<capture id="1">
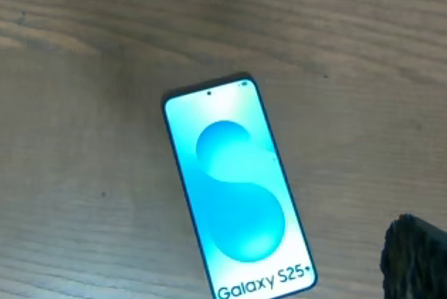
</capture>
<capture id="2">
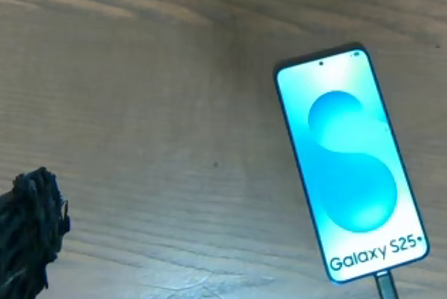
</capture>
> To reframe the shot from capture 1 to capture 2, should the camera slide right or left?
Left
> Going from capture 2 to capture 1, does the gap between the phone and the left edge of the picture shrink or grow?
Shrink
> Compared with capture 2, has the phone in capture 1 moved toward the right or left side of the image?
Left
